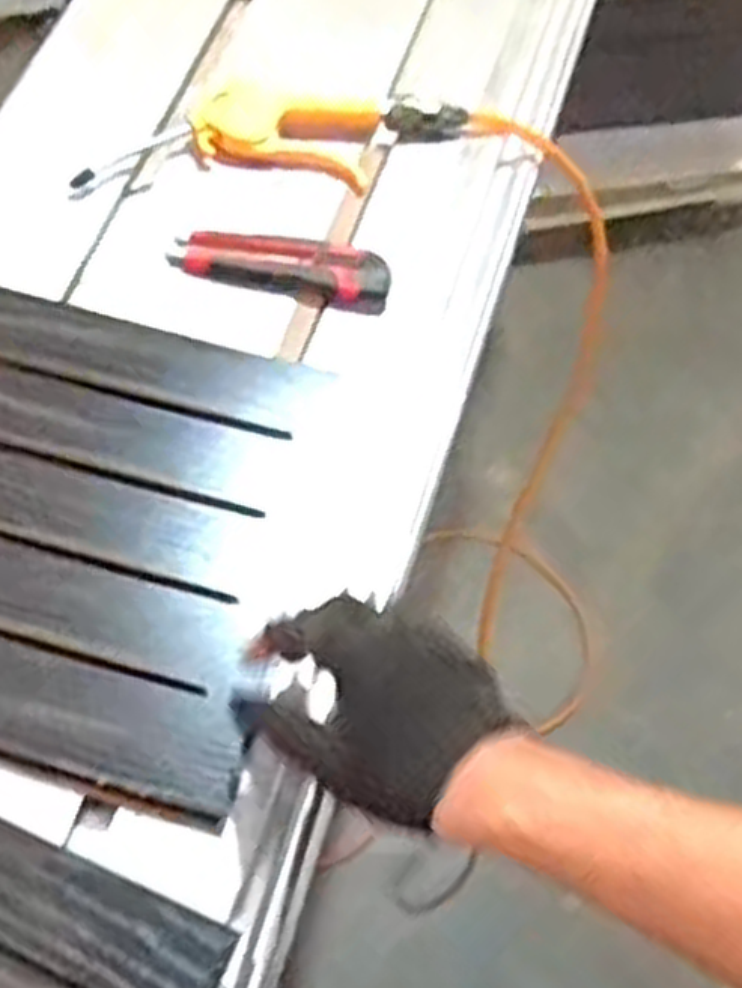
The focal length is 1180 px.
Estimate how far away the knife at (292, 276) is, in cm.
79.6
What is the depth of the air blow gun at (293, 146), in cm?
84.0
